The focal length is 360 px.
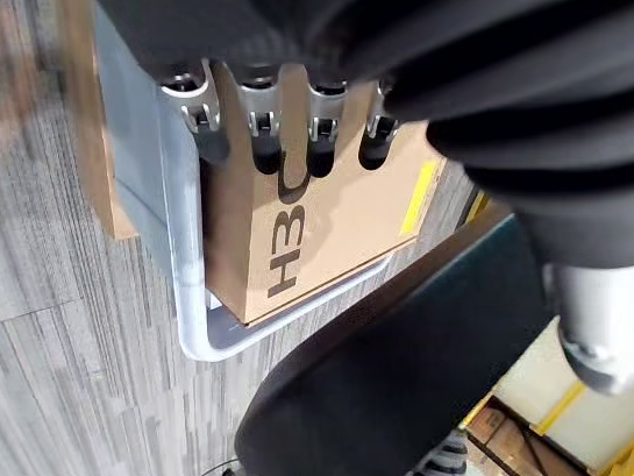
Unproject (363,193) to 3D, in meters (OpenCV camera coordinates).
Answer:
(0.049, -0.046, 0.385)

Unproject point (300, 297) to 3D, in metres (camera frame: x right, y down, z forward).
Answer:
(-0.018, 0.066, 0.397)

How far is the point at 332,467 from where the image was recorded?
0.15m

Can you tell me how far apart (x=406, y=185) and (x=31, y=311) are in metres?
0.80

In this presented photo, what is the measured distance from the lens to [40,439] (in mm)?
909

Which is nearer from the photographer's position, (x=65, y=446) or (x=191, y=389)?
(x=65, y=446)

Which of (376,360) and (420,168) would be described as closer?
(376,360)

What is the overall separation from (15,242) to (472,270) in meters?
0.80

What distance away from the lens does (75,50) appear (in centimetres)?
53.8

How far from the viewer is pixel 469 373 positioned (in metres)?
0.17

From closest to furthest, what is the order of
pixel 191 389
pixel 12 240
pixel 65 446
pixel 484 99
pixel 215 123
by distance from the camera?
pixel 484 99 → pixel 215 123 → pixel 12 240 → pixel 65 446 → pixel 191 389

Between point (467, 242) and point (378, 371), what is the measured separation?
0.09 m

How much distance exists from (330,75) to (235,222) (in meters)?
0.23

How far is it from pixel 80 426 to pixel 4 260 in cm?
58.7

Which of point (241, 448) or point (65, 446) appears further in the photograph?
point (65, 446)

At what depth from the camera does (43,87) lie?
587mm

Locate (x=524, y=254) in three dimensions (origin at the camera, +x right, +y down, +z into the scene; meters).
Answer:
(0.111, 0.009, 0.197)

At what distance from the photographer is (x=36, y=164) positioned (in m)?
0.63

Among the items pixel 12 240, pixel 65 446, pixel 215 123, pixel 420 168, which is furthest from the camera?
pixel 65 446

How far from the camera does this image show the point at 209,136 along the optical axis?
143 millimetres

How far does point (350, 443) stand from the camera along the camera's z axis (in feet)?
0.49

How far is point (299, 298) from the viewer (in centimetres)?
39.6

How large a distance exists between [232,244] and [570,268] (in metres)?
0.26
